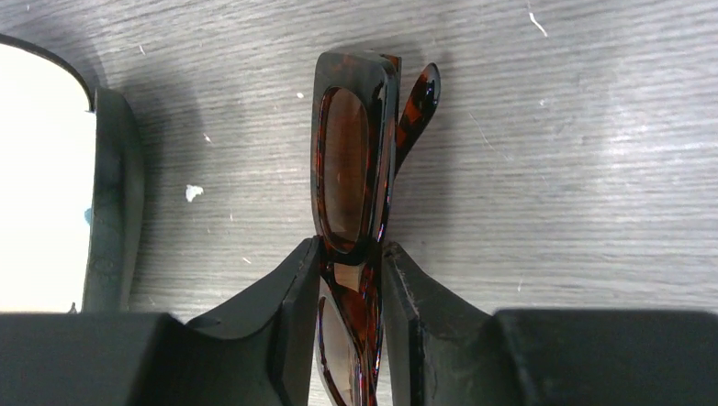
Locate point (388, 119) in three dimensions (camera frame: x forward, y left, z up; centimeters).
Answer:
(11.2, -0.8, 2.4)

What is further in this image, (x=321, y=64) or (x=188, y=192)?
(x=188, y=192)

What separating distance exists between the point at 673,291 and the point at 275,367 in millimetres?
134

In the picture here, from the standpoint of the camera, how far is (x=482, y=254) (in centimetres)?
14.3

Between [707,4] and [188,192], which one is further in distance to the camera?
[188,192]

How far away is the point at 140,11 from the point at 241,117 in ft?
0.171

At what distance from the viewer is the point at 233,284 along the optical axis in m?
0.184

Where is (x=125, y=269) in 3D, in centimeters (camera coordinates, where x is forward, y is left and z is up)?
(14.1, 8.4, -2.4)

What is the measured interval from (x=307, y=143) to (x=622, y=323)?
123mm

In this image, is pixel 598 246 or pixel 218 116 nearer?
pixel 598 246

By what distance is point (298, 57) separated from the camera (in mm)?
133

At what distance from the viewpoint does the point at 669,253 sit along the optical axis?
0.412 ft

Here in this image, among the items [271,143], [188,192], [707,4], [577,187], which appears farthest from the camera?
[188,192]

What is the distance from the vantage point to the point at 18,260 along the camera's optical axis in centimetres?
22.4

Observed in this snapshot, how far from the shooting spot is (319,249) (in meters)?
0.134

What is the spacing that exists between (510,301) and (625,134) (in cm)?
6.9

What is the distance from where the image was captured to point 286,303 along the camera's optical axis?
86 mm

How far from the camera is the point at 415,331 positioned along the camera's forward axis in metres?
0.067

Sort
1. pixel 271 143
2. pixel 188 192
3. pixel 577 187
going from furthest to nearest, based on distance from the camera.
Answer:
pixel 188 192, pixel 271 143, pixel 577 187

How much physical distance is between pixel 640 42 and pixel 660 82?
0.49 inches

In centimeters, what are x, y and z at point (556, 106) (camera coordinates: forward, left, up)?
(11.8, -5.9, 2.9)

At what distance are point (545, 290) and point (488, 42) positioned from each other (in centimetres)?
8.8

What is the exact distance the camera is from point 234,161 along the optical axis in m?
0.157
